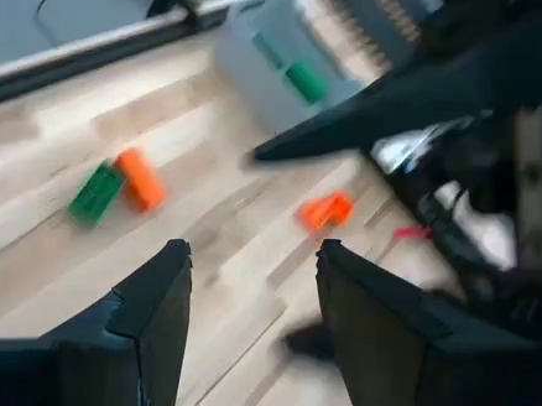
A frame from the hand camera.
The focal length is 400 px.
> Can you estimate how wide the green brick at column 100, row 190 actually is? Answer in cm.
roughly 3.0 centimetres
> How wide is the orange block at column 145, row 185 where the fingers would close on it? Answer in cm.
roughly 3.2 centimetres
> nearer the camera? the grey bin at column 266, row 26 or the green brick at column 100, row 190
the green brick
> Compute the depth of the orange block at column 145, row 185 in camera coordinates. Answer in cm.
roughly 41.3 centimetres
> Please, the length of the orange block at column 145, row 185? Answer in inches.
roughly 2.6 inches
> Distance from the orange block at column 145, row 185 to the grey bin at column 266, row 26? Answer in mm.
roughly 359 millimetres
